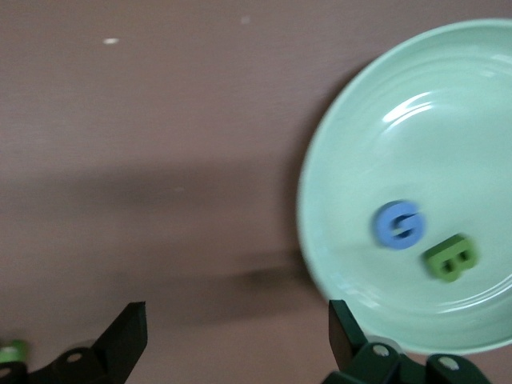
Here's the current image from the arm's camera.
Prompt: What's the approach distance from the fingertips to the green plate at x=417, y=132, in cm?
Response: 3.8 cm

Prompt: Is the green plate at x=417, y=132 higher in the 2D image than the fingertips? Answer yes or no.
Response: Yes

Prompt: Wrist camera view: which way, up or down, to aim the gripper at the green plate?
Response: Up

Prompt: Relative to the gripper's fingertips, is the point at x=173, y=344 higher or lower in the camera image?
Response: Lower

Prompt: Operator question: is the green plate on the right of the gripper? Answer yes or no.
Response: Yes

